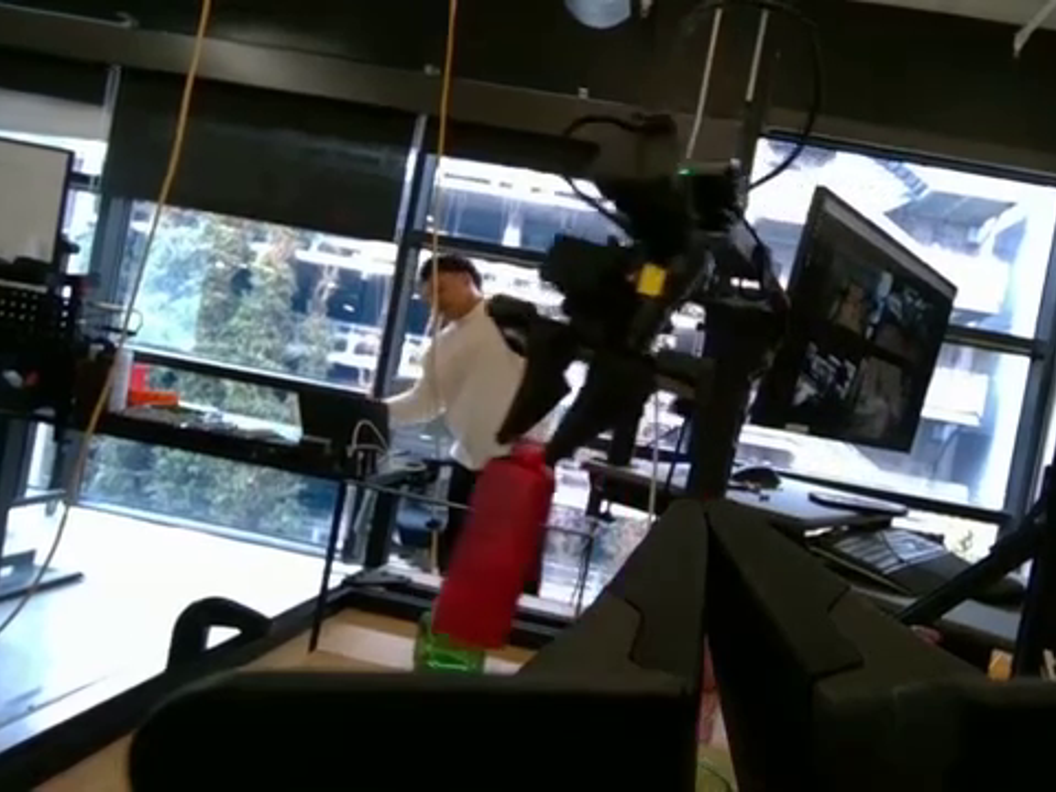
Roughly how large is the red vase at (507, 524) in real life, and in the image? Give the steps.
Physical size ≈ 13.9 cm
Endpoints: (465, 646), (536, 442)
Size in pixels = √((536 - 465)² + (646 - 442)²) = 216 px
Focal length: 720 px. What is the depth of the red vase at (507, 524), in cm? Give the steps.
Distance = focal length × physical size / size in pixels = 720 × 13.9 / 216 = 46.3 cm
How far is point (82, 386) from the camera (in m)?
1.967
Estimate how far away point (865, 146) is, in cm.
320.8
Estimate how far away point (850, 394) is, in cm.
126.2
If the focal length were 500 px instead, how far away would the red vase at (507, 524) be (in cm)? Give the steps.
Distance = focal length × physical size / size in pixels = 500 × 13.9 / 216 = 32.2 cm
